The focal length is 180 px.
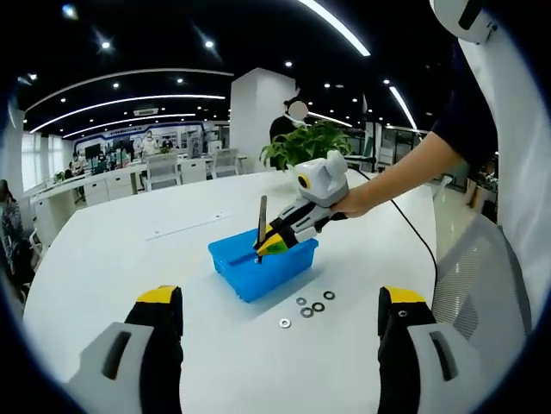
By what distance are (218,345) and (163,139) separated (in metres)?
6.210

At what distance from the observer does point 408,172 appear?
0.243m

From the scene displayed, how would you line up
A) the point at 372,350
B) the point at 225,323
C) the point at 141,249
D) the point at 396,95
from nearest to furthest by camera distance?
the point at 372,350
the point at 225,323
the point at 141,249
the point at 396,95

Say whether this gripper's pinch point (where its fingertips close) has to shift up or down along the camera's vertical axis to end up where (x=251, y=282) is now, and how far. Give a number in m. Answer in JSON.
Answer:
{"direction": "down", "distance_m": 0.044}

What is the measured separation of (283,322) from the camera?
211mm

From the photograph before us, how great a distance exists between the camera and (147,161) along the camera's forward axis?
6.016ft

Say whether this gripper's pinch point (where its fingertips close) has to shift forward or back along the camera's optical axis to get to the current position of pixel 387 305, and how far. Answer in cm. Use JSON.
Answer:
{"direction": "back", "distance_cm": 3.9}

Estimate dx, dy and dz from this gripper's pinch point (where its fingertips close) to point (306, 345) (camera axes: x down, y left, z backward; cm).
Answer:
(11.1, -3.0, -5.9)

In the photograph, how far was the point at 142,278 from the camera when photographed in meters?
0.252

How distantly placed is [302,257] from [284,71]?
415.8 cm

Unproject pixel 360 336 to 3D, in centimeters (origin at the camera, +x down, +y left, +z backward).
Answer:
(17.0, -10.6, -17.7)

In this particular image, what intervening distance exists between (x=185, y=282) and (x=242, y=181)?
0.852 meters

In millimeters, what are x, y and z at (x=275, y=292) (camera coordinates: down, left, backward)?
(136, 6, -267)

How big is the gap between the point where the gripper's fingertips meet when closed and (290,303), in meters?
0.157

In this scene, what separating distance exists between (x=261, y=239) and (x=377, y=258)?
260mm

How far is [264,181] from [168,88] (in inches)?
185.71

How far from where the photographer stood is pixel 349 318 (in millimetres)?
211

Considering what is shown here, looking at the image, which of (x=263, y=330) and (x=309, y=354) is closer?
(x=309, y=354)

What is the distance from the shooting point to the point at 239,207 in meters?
0.633

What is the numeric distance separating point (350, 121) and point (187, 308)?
19.616 feet

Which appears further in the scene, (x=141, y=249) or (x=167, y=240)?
(x=167, y=240)

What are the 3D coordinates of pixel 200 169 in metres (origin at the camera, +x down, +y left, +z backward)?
(-0.576, 1.207, -2.542)

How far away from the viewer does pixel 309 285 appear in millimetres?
283

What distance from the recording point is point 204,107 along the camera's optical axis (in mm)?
4872

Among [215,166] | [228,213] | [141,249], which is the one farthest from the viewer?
[215,166]

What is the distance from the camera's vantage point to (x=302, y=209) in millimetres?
317

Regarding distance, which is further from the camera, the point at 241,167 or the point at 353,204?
the point at 241,167
